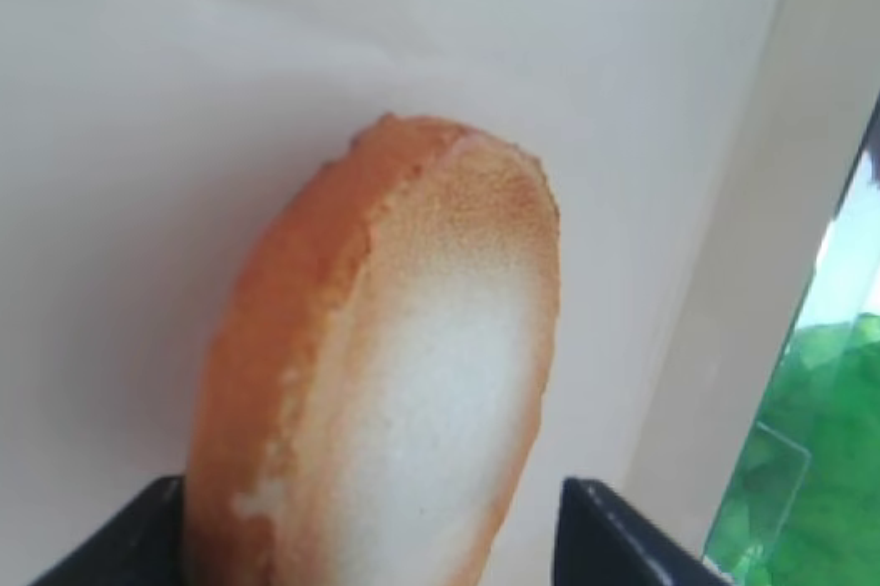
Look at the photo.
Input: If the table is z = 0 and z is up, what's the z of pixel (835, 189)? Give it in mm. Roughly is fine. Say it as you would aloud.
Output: twenty-one millimetres
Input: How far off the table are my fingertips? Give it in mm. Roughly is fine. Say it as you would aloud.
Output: forty millimetres
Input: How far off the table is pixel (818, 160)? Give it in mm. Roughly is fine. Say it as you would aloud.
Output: sixteen millimetres
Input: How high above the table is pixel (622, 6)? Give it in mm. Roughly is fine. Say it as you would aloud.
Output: zero millimetres
